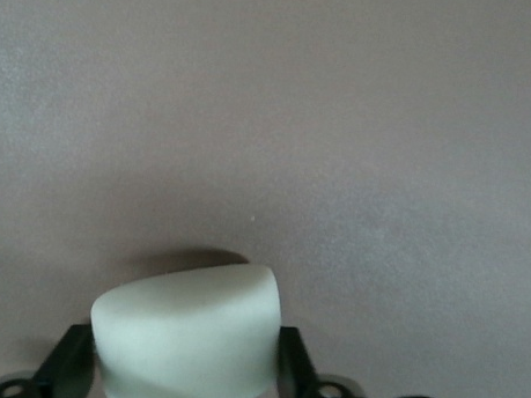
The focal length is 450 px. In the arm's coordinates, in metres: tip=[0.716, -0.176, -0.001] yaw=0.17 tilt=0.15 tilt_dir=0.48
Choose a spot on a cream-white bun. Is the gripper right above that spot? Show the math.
Cream-white bun: pixel (184, 340)
Spot straight below the gripper: (182, 363)
Error right in the picture ~ -0.001 m
Error up in the picture ~ 0.022 m
Picture right, in the arm's axes = (cos(yaw), sin(yaw)) = (cos(0.17), sin(0.17)) = (0.986, 0.169)
Picture up, in the arm's axes = (-sin(yaw), cos(yaw)) = (-0.169, 0.986)
Move = error right * picture right + error up * picture up = -0.001 * (0.986, 0.169) + 0.022 * (-0.169, 0.986) = (-0.005, 0.022) m
Target = tip + move = (0.716, -0.176) + (-0.005, 0.022) = (0.711, -0.154) m
Distance to move = sqrt((-0.005)**2 + 0.022**2) = 0.023 m
Lined up (within 0.02 m)? 0.023 >= 0.02, so no
